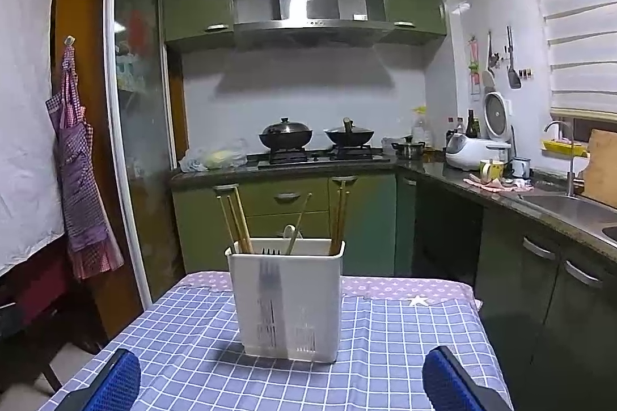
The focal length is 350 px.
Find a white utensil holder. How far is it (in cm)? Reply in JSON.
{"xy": [287, 299], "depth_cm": 43.3}
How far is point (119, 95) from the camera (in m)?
1.266
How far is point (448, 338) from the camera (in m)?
0.476
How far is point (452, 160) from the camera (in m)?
1.516
